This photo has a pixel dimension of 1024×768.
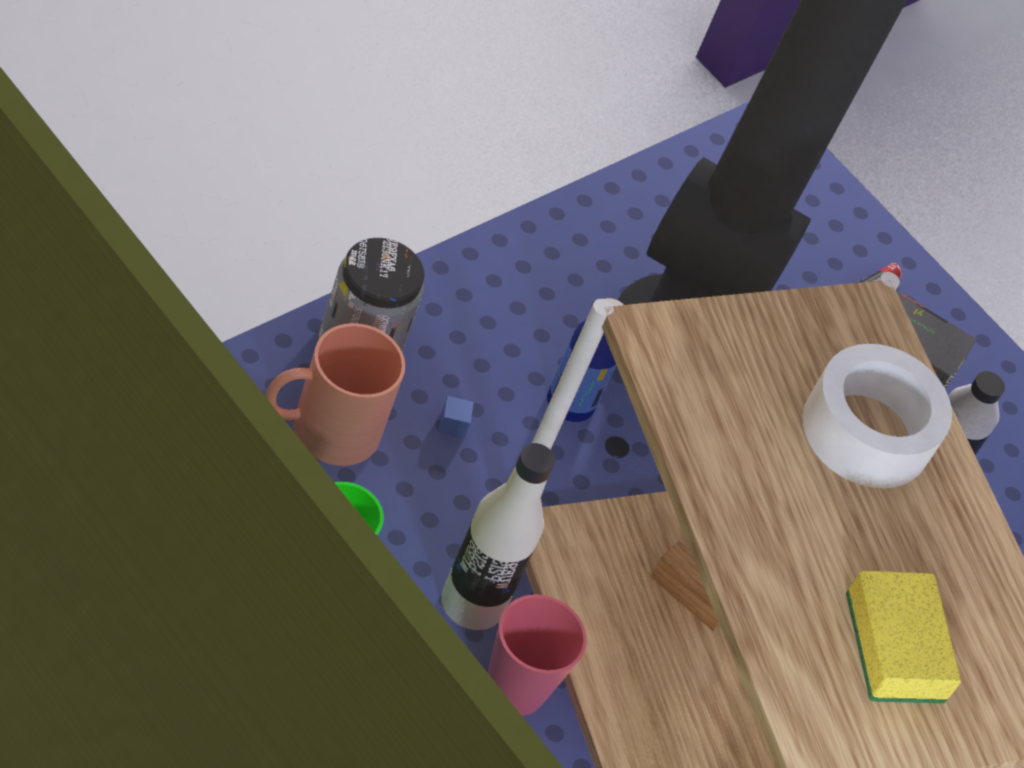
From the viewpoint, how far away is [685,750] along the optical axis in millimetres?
2116

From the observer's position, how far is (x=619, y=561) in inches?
87.44

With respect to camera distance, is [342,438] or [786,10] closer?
[342,438]

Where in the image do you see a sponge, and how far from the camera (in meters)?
(902, 637), 1.818 meters

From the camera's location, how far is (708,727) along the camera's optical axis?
2137mm

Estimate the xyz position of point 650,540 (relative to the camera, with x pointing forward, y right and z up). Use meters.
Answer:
(2.244, 0.130, -0.147)

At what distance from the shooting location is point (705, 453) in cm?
192.1

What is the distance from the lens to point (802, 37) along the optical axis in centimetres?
210.7

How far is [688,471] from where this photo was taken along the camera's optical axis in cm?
190.5

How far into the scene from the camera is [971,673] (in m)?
1.856

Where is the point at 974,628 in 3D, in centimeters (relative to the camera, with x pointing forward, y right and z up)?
(188.3, 36.4, -19.2)

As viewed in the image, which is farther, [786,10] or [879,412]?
[786,10]

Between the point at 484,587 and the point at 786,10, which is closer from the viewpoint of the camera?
the point at 484,587

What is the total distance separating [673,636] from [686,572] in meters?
0.060

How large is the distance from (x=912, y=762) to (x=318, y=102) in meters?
1.825

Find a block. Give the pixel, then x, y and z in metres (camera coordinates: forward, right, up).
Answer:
(685, 583), at (2.188, 0.159, -0.182)

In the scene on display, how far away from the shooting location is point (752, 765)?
212.4cm

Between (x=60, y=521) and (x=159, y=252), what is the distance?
1.362m

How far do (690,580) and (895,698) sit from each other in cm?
39.2
